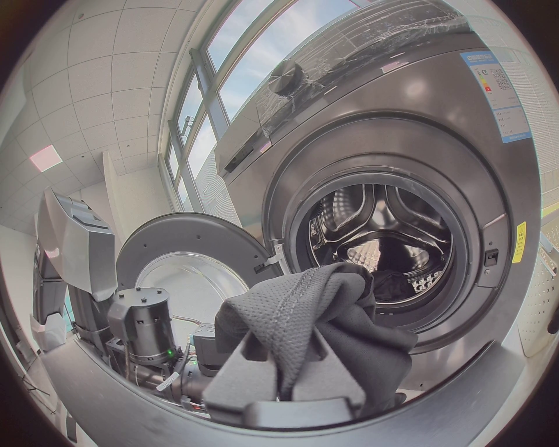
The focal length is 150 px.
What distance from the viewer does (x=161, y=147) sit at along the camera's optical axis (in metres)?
2.65

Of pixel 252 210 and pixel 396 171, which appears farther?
pixel 252 210

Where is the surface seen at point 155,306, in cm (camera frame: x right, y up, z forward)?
(-10.7, -7.1, 9.6)

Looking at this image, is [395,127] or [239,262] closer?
[395,127]

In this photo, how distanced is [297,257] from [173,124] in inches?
131.73

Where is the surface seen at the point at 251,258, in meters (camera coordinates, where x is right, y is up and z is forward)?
(-0.063, -0.076, 0.320)

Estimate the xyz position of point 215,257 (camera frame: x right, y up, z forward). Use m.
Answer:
(-0.139, -0.072, 0.303)

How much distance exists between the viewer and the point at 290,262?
0.34 meters

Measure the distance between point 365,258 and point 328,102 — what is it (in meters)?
0.53

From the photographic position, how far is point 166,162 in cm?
306.5

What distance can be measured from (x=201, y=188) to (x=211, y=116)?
1312 mm

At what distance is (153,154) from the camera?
267.1cm

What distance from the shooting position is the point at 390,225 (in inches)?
16.30

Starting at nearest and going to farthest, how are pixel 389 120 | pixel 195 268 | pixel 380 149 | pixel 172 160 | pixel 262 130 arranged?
pixel 389 120 < pixel 380 149 < pixel 262 130 < pixel 195 268 < pixel 172 160

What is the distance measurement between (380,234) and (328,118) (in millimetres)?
424

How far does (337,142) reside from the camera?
0.19 m

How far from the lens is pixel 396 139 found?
0.14 metres

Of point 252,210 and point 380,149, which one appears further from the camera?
point 252,210

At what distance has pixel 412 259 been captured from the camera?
403 mm

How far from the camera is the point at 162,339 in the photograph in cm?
9.3

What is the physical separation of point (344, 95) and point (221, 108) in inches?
65.93

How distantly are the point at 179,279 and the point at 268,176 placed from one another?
285 mm

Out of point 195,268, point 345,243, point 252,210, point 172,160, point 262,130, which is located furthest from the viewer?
point 172,160
